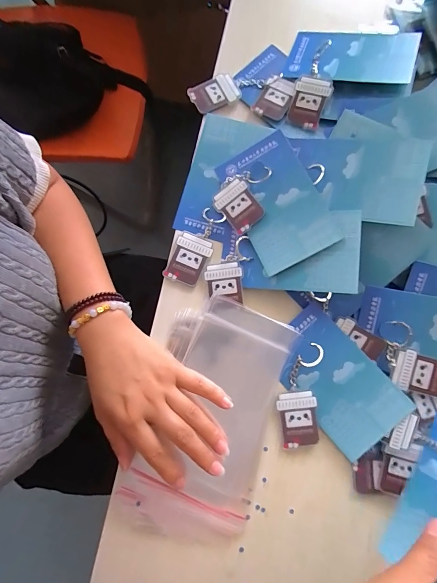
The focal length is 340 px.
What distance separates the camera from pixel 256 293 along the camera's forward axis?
0.344 meters

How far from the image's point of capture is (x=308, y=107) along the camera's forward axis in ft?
1.215

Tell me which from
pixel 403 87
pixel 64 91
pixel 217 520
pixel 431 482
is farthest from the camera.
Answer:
pixel 64 91

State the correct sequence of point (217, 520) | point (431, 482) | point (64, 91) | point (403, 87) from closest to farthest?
point (431, 482)
point (217, 520)
point (403, 87)
point (64, 91)

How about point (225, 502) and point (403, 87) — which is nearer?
point (225, 502)

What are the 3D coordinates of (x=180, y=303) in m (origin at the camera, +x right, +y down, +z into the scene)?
(-0.039, 0.012, 0.344)

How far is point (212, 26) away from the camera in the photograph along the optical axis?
0.893 m

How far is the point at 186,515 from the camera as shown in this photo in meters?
0.308

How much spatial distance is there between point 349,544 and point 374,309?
220 millimetres

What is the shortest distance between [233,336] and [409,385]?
17.3 centimetres

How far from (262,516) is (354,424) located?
0.395ft

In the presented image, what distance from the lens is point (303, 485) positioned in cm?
31.9

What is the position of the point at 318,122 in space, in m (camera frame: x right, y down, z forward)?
(0.110, -0.187, 0.371)

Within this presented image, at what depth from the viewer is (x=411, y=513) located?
10.97 inches

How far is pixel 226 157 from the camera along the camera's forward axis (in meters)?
0.361

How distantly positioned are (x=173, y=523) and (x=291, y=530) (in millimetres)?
110

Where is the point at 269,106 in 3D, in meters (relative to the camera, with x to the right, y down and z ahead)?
(0.058, -0.210, 0.381)

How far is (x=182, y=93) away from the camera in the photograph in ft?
3.558

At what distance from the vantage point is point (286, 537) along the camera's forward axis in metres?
0.310

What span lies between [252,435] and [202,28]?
1.040m

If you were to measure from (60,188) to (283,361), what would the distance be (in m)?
0.300

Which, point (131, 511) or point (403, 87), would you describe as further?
point (403, 87)
